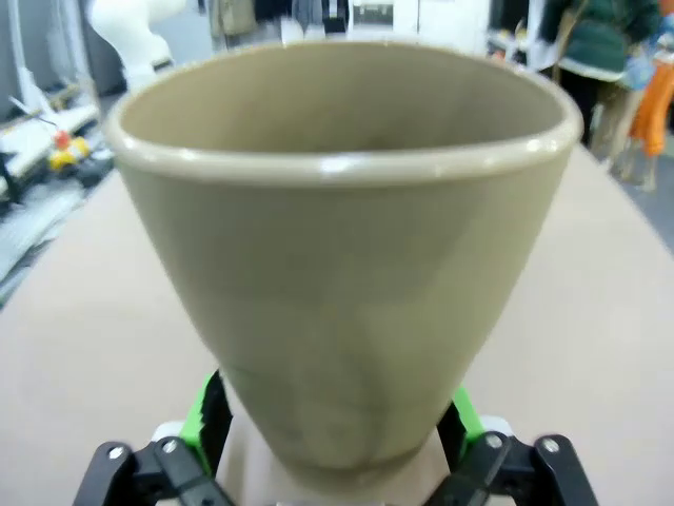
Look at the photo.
I'd like the distance from the camera to point 570,217. Give it in cm. Answer: ~30.1 cm
What's the z-distance of point 99,307 from the camera? Give it in cm. Answer: ~23.3 cm
How far is point 652,191 from where the picture was taken? Give it in cm. Answer: ~202.6 cm
What's farther from the viewpoint: point 631,38 or point 590,315? Answer: point 631,38
What is the depth value of point 568,16? Give it in cm. Answer: ~123.5 cm
Judging from the image, how far is point 99,307 from point 652,191? Give it in cm. Answer: ~305.7 cm
Estimate the distance that separates point 590,315 and point 514,302. Give it in cm. Answer: ~5.7 cm
